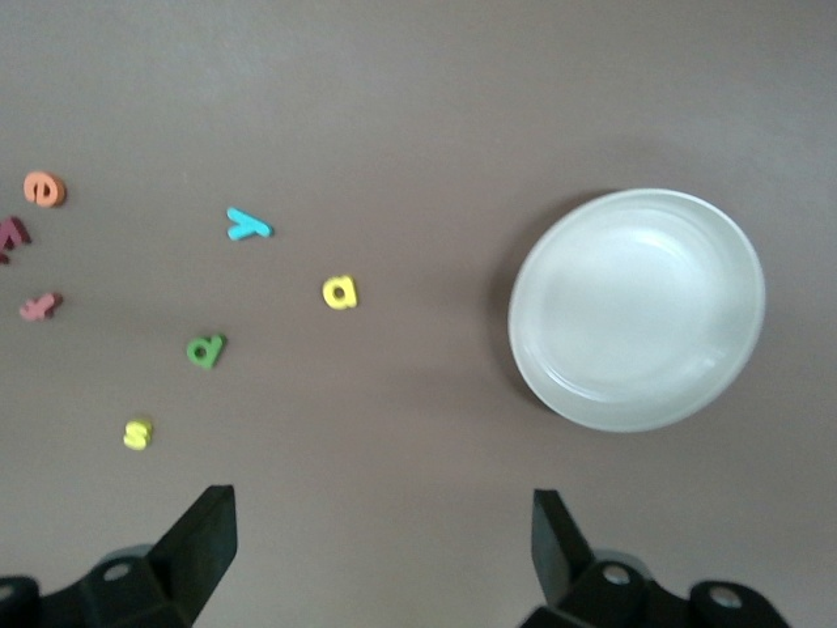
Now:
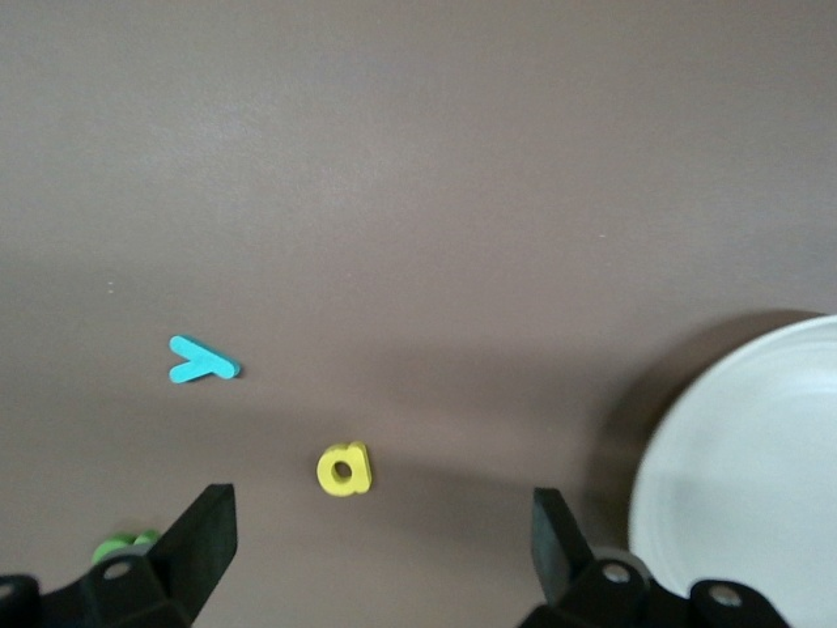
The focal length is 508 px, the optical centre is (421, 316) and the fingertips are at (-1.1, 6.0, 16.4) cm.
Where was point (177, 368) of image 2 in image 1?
[232, 229]
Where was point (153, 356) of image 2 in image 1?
[216, 222]
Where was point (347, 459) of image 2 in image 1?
[341, 286]
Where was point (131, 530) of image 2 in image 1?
[207, 333]
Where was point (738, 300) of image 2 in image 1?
[584, 182]
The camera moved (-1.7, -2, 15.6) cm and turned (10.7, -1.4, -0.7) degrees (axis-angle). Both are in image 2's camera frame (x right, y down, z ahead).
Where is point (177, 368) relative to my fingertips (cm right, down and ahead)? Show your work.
In image 1: (232, 229)
Lens distortion: small
Without the rotation = (232, 229) rotated by (-10.7, 1.4, 0.7) degrees = (249, 323)
Disparity in x = 249 - 177 = 72 px
Pixels from centre = 249 - 421 = -172 px
Depth = (focal length · move right - pixels from centre · move ahead) / disparity = (508 · (-1.7) - (-172) · 15.6) / 72 = (-863.6 - (-2683.2)) / 72 = 1819.6 / 72 = 25.3 cm
Right of the camera = (x - centre x) · depth / focal length = (177 - 421) · 25.3 / 508 = -12.2 cm
Down from the camera = (y - centre y) · depth / focal length = (368 - 316) · 25.3 / 508 = 2.6 cm
Offset = (right, down, depth) - fingertips = (-12.2, 2.6, 25.3) - (-1.1, 6.0, 16.4) = (-11.1, -3.4, 8.9) cm
Is that point where the fingertips would close? no
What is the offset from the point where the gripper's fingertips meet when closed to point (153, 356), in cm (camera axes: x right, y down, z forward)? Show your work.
In image 1: (216, 222)
Lens distortion: small
Without the rotation = (216, 222) rotated by (-10.7, 1.4, 0.7) degrees = (234, 316)
Disparity in x = 234 - 153 = 81 px
Pixels from centre = 234 - 421 = -187 px
Depth = (focal length · move right - pixels from centre · move ahead) / disparity = (508 · (-1.7) - (-187) · 15.6) / 81 = (-863.6 - (-2917.2)) / 81 = 2053.6 / 81 = 25.4 cm
Right of the camera = (x - centre x) · depth / focal length = (153 - 421) · 25.4 / 508 = -13.4 cm
Down from the camera = (y - centre y) · depth / focal length = (356 - 316) · 25.4 / 508 = 2.0 cm
Offset = (right, down, depth) - fingertips = (-13.4, 2.0, 25.4) - (-1.1, 6.0, 16.4) = (-12.3, -4.0, 9.0) cm
Is that point where the fingertips would close? no
